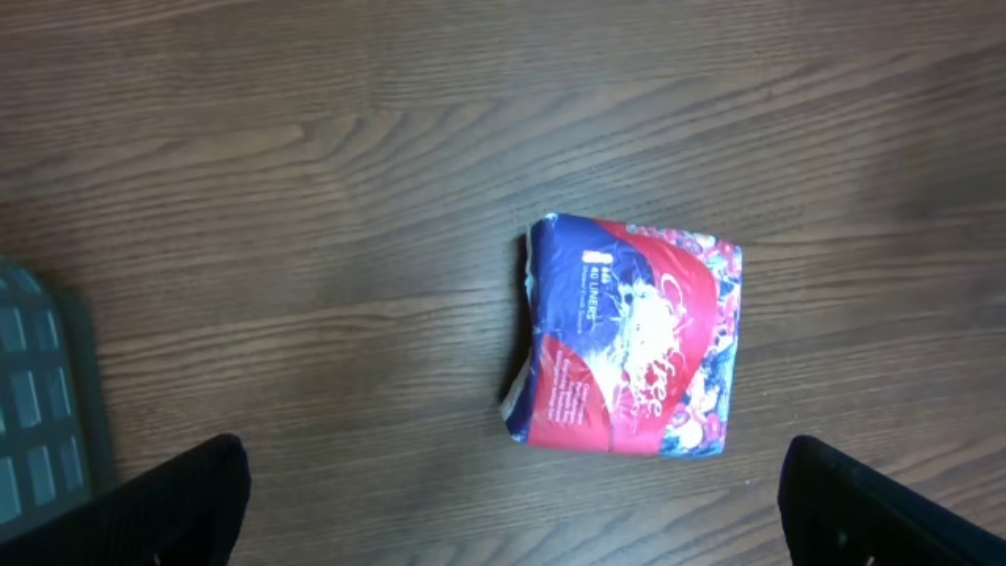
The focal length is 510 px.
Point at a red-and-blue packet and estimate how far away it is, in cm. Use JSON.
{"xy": [623, 384], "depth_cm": 28.0}
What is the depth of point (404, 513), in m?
0.326
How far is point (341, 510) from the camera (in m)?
0.323
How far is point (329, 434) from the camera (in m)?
0.325
